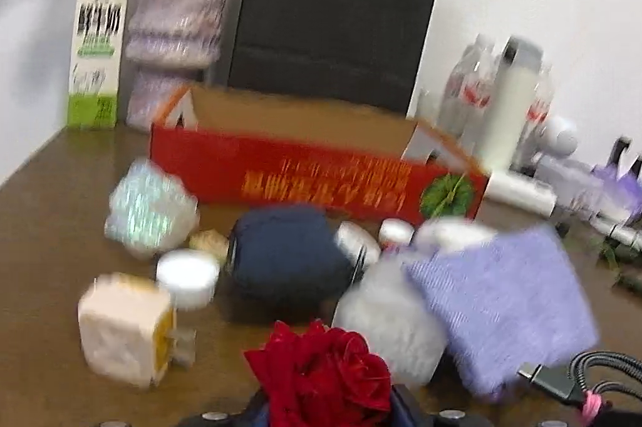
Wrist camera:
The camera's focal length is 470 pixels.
[request] Compared with panning right, does panning the camera left carry less or more chance of the white cap at (188,272) blocking the middle of the view?
[reply] more
[request] Suppose an object were set at the exact midpoint of the red rose at (327,387) and the white cap at (188,272). Would it show up left of the red rose at (327,387) in the image?
[reply] yes
[request] In a 1x2 grid whose cells are indexed by decreasing x, which cell contains the milk carton at (101,9), column 1 or column 0?
[reply] column 1
[request] Sorting items by how far they are from the camera, farthest first, does the white cap at (188,272) come after the red rose at (327,387)?
[reply] no
